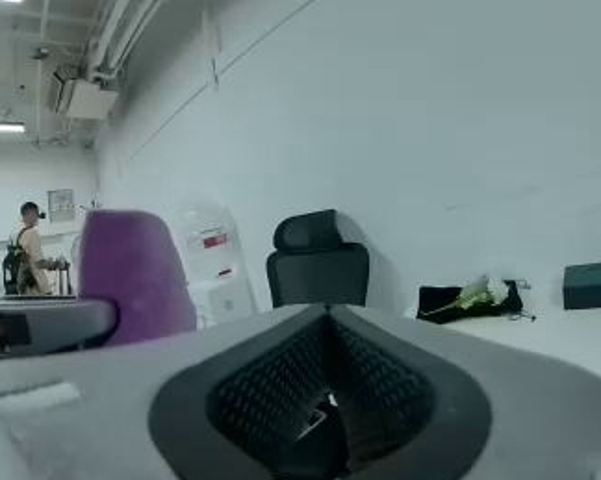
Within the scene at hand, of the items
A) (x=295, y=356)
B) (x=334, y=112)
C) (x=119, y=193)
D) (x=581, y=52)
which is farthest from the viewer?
(x=119, y=193)

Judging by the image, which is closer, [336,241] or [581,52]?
[581,52]

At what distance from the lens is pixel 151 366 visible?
72 millimetres

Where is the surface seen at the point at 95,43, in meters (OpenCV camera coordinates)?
(-2.038, -1.742, 1.969)

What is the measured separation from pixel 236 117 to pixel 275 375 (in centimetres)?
174.5

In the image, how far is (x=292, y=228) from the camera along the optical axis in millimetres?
1361

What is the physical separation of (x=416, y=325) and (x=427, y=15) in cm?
116.2

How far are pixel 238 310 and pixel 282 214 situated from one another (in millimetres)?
695

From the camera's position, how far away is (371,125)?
1.048m

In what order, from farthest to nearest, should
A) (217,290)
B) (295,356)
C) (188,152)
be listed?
(188,152), (217,290), (295,356)

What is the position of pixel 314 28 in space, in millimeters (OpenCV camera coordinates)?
(48, -1004, 1098)

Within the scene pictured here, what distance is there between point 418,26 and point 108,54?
111.50 inches

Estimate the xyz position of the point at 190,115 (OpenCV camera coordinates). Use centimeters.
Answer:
(-87.2, -92.1, 195.9)

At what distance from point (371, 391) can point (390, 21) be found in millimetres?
1237

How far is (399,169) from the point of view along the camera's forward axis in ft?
3.349

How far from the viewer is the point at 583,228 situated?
64.0 centimetres

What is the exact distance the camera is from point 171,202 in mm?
2434

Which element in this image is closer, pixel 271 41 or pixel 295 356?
pixel 295 356

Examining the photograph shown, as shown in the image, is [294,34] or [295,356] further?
[294,34]

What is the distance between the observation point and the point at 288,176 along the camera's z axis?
4.681ft

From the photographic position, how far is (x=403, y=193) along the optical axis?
1.038 metres

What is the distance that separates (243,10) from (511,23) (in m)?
1.520

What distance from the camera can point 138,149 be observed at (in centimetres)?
279.8
